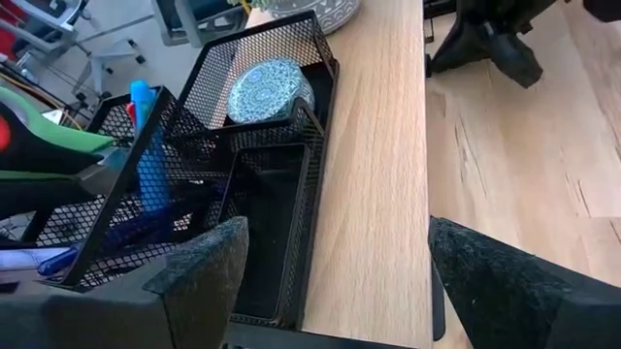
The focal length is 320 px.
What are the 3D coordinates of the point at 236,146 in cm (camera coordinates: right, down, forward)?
(-5.2, -2.1, 21.5)

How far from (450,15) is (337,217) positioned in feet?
1.337

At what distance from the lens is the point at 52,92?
2586 millimetres

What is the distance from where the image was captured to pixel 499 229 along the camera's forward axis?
29.3 centimetres

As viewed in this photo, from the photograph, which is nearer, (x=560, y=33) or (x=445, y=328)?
(x=445, y=328)

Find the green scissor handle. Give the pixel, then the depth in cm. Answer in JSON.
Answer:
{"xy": [53, 145], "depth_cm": 14.2}

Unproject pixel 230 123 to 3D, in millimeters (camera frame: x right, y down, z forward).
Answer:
(-68, -44, 258)

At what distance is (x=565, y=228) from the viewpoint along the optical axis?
0.273 metres

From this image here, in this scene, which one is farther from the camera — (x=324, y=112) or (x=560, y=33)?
(x=560, y=33)

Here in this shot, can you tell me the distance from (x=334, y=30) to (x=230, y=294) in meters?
0.259

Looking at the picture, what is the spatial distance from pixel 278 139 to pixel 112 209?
100mm

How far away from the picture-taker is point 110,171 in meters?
0.161

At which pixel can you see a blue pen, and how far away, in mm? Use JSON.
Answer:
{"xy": [150, 165], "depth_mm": 158}

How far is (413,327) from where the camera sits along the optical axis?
154 mm

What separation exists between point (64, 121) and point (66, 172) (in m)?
2.685

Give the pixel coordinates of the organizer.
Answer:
[292,184]

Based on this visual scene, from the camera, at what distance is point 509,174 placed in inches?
12.35

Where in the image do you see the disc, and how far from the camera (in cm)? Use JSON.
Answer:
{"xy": [270, 89], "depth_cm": 22.1}

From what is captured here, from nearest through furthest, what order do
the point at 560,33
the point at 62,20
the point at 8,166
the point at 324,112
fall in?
the point at 8,166 < the point at 324,112 < the point at 560,33 < the point at 62,20

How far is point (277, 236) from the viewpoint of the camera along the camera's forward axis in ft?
0.641

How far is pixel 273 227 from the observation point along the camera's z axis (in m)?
0.200

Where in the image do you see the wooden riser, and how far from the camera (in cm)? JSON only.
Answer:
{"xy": [374, 195], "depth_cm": 19.7}
